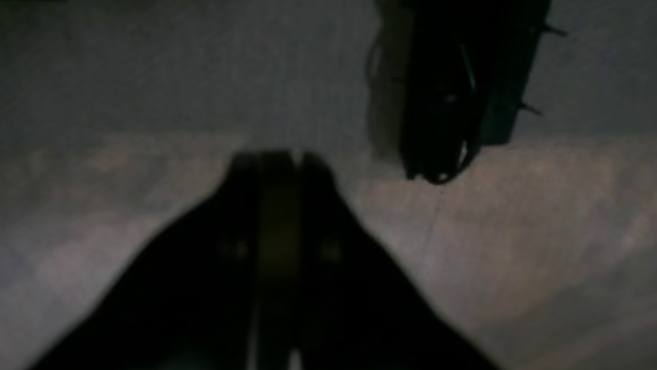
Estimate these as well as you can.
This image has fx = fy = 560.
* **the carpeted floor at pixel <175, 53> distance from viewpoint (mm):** 584
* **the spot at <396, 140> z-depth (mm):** 662
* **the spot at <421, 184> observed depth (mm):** 704
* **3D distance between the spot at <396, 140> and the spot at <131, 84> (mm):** 305
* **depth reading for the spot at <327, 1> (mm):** 560
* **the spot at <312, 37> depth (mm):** 583
